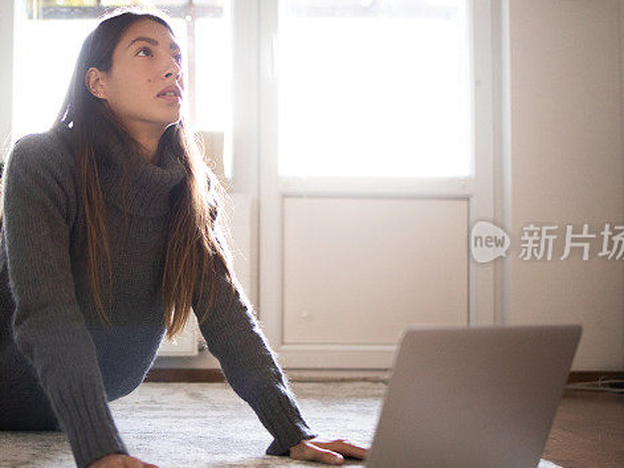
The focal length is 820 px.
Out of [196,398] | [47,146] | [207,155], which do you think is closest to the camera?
[47,146]

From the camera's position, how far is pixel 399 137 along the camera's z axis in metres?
3.21

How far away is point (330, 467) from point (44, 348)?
18.5 inches

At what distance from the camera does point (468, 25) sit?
10.6ft

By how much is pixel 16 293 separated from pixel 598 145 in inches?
97.7

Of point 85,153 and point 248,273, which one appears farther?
point 248,273

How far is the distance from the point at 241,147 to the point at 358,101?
1.64 ft

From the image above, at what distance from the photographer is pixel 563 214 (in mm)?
3096

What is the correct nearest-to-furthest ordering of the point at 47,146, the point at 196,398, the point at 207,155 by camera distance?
1. the point at 47,146
2. the point at 196,398
3. the point at 207,155

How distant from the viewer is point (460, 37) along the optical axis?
3.27m

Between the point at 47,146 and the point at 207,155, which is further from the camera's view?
the point at 207,155

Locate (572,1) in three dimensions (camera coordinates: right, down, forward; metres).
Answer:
(0.96, -0.85, 3.13)

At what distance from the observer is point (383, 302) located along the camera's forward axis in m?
3.08

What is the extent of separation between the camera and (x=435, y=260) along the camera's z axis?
312cm

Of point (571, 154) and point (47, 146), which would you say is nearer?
point (47, 146)

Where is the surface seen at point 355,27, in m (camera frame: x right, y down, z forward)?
(0.17, -0.80, 3.20)

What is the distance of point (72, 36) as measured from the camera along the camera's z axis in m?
3.13

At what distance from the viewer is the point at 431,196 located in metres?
3.14

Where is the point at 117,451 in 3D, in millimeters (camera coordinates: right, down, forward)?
(-259, 290, 1067)

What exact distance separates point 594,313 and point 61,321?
7.90 feet

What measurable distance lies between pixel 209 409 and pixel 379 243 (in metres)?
1.24

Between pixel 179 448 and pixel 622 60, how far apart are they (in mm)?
2400

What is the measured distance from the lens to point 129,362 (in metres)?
1.47
